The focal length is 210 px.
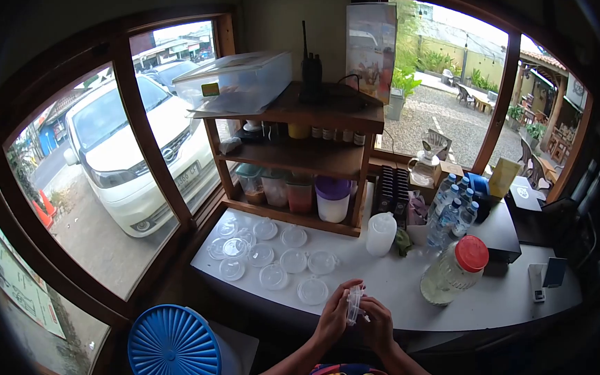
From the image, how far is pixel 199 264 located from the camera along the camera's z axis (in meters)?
0.696

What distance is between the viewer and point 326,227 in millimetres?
792

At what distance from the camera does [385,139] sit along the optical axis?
3553 millimetres

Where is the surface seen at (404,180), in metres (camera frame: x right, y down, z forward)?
(0.444, -0.028, 0.836)

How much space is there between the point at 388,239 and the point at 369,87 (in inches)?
19.24

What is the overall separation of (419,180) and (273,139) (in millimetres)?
631

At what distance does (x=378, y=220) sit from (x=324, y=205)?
0.211 m

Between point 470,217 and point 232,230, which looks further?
point 232,230

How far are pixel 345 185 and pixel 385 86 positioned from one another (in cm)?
34.2

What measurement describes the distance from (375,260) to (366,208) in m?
0.248

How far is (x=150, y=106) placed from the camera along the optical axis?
2.085 metres

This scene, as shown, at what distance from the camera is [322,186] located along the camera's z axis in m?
0.707

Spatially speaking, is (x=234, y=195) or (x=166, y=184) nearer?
(x=166, y=184)

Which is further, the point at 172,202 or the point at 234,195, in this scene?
the point at 234,195

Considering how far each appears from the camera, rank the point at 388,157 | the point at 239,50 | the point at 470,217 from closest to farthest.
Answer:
1. the point at 470,217
2. the point at 239,50
3. the point at 388,157

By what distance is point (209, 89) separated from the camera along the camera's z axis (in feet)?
1.530

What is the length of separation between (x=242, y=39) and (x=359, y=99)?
2.149 feet

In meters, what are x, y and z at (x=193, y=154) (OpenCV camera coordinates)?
(-1.215, -0.377, 2.206)

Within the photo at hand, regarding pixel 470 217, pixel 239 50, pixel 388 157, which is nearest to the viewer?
pixel 470 217

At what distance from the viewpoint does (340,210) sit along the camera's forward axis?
2.541 feet

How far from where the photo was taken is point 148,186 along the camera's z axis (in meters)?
1.735

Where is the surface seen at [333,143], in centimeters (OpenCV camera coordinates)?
(12.2, -15.8, 75.4)

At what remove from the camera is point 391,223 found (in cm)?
62.0
